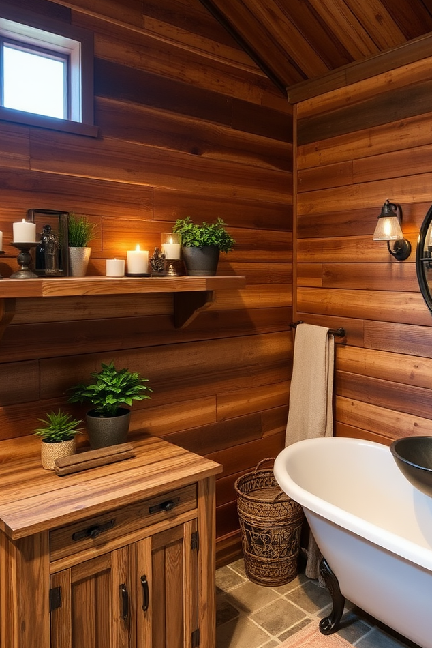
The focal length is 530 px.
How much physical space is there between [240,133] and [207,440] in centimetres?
157

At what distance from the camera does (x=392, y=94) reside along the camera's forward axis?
7.85 feet

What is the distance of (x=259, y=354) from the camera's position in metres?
2.86

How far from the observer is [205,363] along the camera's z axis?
2626 millimetres

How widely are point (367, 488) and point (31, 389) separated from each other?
60.3 inches

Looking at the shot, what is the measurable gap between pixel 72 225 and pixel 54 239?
0.13 metres

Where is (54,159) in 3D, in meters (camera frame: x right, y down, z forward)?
(-0.62, -0.64, 2.07)

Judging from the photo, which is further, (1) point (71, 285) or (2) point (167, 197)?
(2) point (167, 197)

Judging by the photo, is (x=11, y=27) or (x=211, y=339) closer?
(x=11, y=27)

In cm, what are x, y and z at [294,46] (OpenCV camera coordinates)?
(40, -141, 259)

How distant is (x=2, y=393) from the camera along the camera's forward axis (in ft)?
6.62

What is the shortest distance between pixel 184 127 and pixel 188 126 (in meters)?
0.03

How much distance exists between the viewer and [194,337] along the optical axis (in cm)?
258

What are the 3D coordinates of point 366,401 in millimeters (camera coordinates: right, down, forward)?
(770, 391, 2648)

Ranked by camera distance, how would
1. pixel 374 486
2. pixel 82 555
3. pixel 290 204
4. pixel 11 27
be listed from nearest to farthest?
pixel 82 555 < pixel 11 27 < pixel 374 486 < pixel 290 204

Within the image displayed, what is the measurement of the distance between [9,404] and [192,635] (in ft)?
3.47

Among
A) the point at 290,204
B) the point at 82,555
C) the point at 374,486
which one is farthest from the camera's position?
the point at 290,204

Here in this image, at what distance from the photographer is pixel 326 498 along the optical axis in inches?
95.9

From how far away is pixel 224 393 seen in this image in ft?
8.90

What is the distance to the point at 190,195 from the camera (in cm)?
251

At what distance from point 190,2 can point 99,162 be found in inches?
37.8

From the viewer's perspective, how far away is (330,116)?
2713 mm

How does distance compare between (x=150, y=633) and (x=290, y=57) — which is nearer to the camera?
(x=150, y=633)
